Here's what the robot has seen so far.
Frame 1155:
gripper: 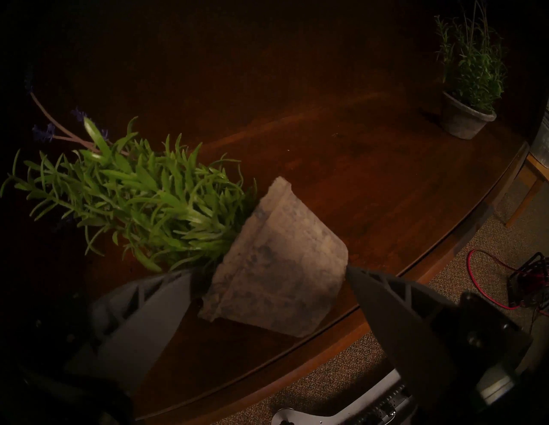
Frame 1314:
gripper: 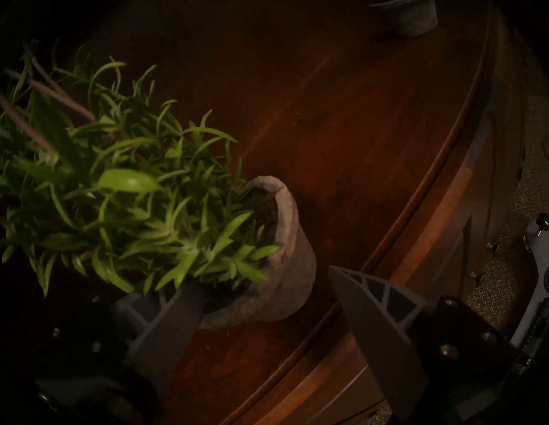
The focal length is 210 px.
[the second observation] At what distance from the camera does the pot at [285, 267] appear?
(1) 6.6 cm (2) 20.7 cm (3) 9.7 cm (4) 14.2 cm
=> (3) 9.7 cm
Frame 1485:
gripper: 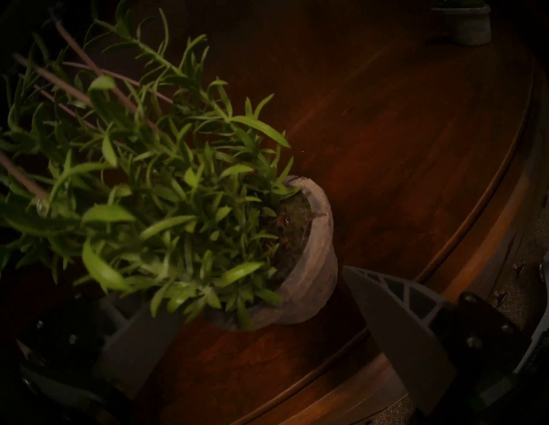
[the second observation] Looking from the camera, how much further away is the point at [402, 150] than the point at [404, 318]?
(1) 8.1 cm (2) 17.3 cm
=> (1) 8.1 cm
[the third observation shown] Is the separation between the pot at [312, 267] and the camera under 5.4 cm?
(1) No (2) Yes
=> (1) No
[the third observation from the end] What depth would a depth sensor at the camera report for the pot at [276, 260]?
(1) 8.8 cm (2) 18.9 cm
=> (1) 8.8 cm
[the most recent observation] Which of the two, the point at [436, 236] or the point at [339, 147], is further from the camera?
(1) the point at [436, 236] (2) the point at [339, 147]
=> (2) the point at [339, 147]
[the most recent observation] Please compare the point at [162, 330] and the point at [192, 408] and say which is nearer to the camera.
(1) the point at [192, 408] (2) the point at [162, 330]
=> (2) the point at [162, 330]
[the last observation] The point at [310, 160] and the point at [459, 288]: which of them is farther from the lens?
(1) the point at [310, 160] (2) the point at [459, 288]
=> (1) the point at [310, 160]
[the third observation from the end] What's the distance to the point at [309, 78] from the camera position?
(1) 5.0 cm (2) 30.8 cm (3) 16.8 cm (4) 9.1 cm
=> (2) 30.8 cm
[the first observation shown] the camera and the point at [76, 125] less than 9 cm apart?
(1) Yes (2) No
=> (2) No
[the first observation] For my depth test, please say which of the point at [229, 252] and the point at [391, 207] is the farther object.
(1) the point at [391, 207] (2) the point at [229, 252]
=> (1) the point at [391, 207]
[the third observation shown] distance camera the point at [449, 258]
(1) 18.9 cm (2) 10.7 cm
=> (2) 10.7 cm
